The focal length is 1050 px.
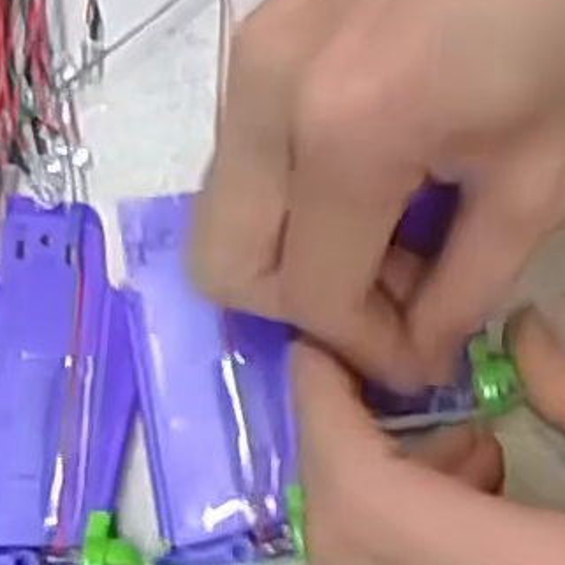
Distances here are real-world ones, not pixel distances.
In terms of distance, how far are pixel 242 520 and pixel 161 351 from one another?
0.146 ft

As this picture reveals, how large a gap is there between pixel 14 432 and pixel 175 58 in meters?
0.10

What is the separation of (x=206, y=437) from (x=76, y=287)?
4.8 cm

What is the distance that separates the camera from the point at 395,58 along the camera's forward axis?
0.564 ft

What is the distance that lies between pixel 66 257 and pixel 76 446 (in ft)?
0.15

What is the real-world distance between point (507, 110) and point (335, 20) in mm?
33

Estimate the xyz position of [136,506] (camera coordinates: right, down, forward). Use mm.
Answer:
(-33, 51, 239)

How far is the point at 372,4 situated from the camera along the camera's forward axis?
0.18 m

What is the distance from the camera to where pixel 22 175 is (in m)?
0.26

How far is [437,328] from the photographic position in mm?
217

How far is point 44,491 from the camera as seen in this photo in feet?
0.78

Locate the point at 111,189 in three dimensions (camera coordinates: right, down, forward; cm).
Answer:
(-4.1, -2.3, 26.2)

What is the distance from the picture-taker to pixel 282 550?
233 millimetres

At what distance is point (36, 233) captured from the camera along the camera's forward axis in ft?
0.84

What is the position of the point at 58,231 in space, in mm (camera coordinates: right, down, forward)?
(-53, -12, 258)

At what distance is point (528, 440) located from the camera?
240 mm

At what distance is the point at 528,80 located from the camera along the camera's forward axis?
178 millimetres
